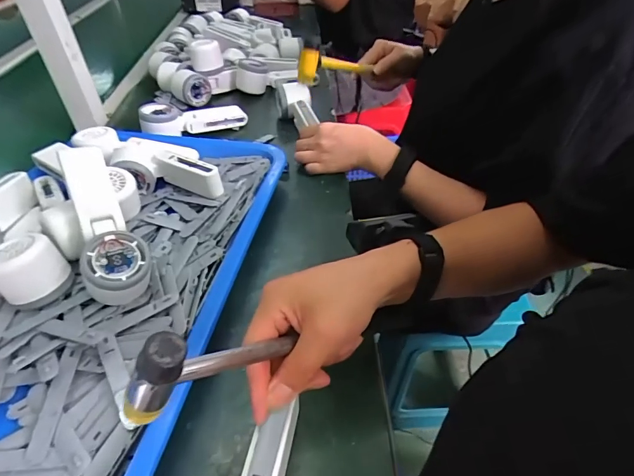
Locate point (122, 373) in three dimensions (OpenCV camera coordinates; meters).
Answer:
(-0.162, 0.112, 0.328)

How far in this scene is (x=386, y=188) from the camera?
1.759 ft

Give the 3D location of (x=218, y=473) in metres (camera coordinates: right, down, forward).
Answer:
(-0.074, 0.178, 0.298)

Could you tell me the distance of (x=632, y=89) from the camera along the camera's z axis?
1.311 ft

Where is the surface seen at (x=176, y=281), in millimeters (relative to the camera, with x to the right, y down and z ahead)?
(-142, 44, 398)

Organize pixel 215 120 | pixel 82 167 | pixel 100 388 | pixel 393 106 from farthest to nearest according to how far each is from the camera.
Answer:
pixel 393 106, pixel 215 120, pixel 82 167, pixel 100 388

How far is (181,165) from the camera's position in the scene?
49.7 centimetres

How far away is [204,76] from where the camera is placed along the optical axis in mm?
765

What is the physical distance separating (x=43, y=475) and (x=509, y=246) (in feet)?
1.390

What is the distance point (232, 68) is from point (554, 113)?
593mm

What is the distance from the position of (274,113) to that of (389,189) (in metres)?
0.340

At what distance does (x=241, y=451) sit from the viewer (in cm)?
30.9

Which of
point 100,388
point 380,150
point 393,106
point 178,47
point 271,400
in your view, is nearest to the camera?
point 271,400

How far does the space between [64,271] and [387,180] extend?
0.391m

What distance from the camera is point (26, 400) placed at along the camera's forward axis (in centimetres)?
32.5

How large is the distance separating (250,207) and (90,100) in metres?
0.402

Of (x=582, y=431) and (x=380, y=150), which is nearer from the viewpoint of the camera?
(x=582, y=431)

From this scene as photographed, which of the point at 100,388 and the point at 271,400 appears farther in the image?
the point at 100,388

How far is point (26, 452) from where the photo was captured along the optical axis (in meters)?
0.293

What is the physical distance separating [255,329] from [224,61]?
0.689 m

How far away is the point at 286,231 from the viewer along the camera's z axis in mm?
494

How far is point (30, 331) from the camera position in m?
0.352

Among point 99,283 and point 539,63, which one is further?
point 539,63
